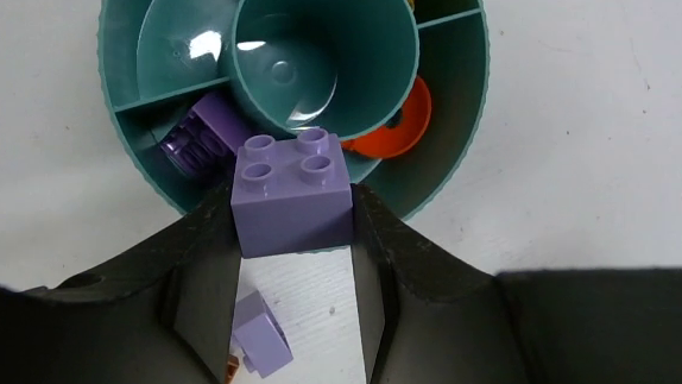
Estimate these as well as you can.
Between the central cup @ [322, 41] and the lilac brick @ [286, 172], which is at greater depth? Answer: central cup
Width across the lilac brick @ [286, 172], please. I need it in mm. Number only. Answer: 32
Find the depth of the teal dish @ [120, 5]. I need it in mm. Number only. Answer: 174
